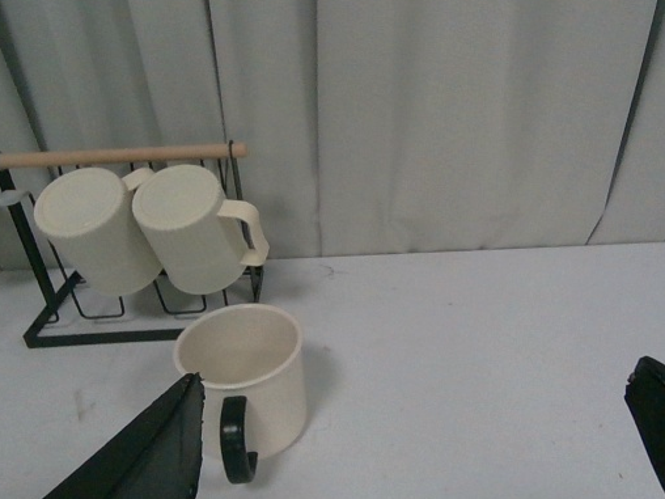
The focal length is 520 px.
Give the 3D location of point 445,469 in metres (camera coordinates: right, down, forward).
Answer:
(0.084, 0.163, 0.379)

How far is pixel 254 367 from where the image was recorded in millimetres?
452

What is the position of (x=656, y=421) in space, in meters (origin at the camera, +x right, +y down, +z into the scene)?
(0.057, 0.030, 0.089)

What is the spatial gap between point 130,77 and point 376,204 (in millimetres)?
287

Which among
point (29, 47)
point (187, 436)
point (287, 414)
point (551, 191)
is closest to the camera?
point (187, 436)

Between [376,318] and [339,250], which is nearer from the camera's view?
[376,318]

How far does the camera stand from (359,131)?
54.2cm

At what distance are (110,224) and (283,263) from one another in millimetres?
255

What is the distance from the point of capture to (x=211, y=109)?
519mm

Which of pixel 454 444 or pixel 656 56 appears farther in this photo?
pixel 656 56

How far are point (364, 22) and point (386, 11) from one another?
0.022 meters

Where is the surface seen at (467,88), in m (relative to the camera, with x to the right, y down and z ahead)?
(0.136, -0.162, 0.520)

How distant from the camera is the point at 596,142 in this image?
1.813 feet

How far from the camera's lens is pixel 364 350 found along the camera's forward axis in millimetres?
501

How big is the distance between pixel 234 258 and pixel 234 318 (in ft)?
0.250

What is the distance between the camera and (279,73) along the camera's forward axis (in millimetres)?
507

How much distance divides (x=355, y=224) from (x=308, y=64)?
0.643 ft

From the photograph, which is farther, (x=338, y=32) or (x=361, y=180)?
(x=361, y=180)

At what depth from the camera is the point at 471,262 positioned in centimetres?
63.3

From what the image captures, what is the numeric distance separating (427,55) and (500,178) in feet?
0.551

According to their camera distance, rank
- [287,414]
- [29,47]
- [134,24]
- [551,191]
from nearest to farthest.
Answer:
1. [287,414]
2. [134,24]
3. [29,47]
4. [551,191]

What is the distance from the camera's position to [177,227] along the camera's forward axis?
16.64 inches

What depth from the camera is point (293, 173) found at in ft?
1.886
